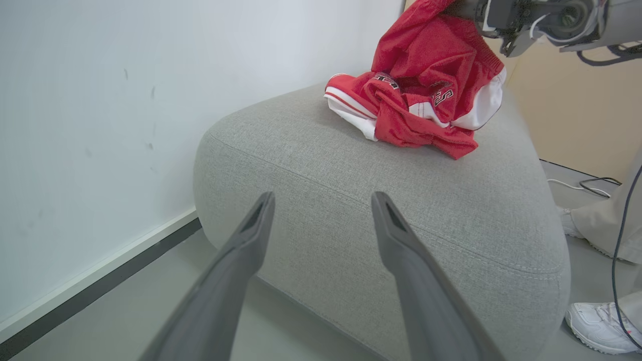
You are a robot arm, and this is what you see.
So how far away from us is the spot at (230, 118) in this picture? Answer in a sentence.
Seen from the camera, the spot at (230, 118) lies at a depth of 0.388 m.
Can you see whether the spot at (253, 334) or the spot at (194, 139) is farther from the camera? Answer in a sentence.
From the camera's viewpoint, the farther of the spot at (253, 334) and the spot at (194, 139) is the spot at (194, 139).
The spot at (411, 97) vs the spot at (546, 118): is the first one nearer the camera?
Yes
